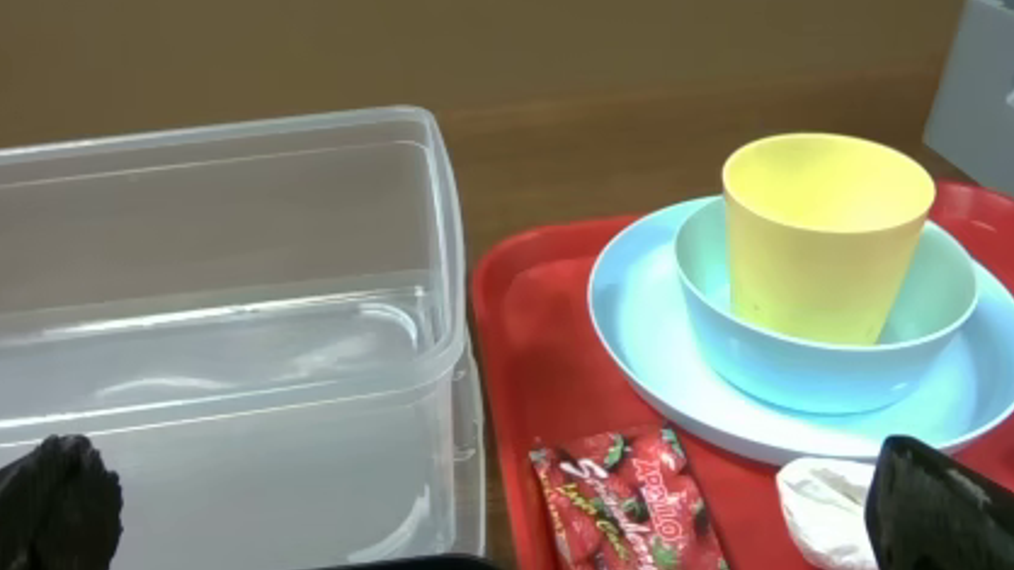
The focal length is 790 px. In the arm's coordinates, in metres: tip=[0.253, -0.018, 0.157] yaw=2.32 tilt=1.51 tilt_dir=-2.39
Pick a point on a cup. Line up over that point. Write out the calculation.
Cup: pixel (828, 195)
Spot straight below the gripper: below the picture
Error right in the picture ≈ 0.134 m
Error up in the picture ≈ 0.216 m
Picture right, in the arm's axes = (cos(yaw), sin(yaw)) = (cos(2.32), sin(2.32)) = (-0.681, 0.732)
Picture up, in the arm's axes = (-sin(yaw), cos(yaw)) = (-0.732, -0.681)
Move = error right × picture right + error up × picture up = 0.134 × (-0.681, 0.732) + 0.216 × (-0.732, -0.681) = (-0.249, -0.049) m
New position = tip + move = (0.253, -0.018) + (-0.249, -0.049) = (0.004, -0.067) m
Distance to move = √((-0.249)² + (-0.049)²) = 0.254 m
Lined up to begin with (within 0.02 m)? 0.254 ≥ 0.02, so no
